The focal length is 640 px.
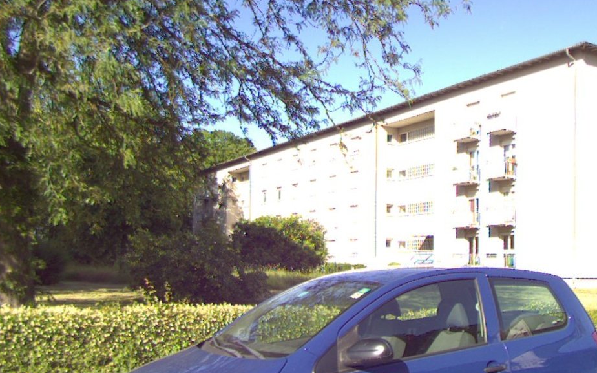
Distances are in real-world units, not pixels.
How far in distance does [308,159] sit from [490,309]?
5675 cm

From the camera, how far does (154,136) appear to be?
562 inches

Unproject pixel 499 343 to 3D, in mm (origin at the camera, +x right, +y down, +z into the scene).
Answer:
(1286, 960, 3959)

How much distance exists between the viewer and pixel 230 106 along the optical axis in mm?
14768

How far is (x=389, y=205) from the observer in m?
51.3

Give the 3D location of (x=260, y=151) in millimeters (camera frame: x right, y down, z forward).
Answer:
(-3986, -3545, 69319)

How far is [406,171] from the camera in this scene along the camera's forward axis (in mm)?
50275

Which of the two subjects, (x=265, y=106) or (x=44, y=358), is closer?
(x=44, y=358)

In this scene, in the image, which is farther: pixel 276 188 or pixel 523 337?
pixel 276 188

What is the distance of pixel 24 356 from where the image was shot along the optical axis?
693 cm

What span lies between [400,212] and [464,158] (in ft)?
30.0

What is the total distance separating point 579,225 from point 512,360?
110ft

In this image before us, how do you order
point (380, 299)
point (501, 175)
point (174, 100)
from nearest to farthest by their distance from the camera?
point (380, 299) → point (174, 100) → point (501, 175)

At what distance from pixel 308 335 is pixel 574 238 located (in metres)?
34.5

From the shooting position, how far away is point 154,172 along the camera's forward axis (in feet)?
48.2

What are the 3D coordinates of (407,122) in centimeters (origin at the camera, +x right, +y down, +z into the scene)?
(863, -480, 5058)

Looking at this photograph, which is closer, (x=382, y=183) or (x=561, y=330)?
(x=561, y=330)

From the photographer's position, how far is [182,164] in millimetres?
12859

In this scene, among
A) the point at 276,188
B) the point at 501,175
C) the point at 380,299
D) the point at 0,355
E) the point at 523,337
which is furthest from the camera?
the point at 276,188

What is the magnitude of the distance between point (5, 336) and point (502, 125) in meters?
35.6

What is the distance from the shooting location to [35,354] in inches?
275

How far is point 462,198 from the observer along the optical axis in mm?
42352

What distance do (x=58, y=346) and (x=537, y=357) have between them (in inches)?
209
